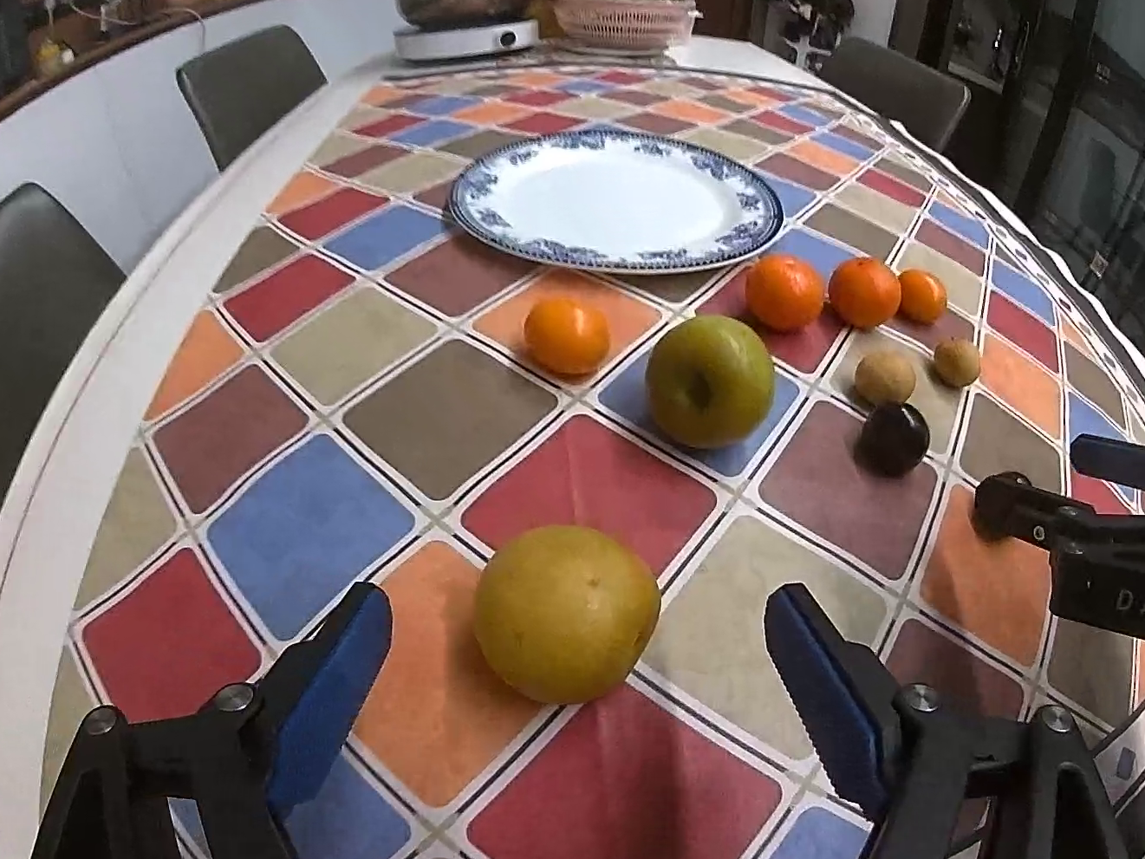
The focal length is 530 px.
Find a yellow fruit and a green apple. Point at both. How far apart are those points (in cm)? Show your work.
Yellow fruit: at (568, 606), depth ≈ 11.9 cm
Green apple: at (707, 371), depth ≈ 17.2 cm
Offset in the image plane ≈ 7.6 cm
Depth offset = 17.2 − 11.9 = 5.3 cm
Total distance = √(offset in the image plane² + depth offset²) = √(7.6² + 5.3²) = 9.3 cm
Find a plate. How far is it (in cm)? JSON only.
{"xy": [601, 198], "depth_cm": 32.6}
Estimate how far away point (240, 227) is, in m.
0.329
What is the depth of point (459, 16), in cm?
61.8
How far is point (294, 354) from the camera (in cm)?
23.5
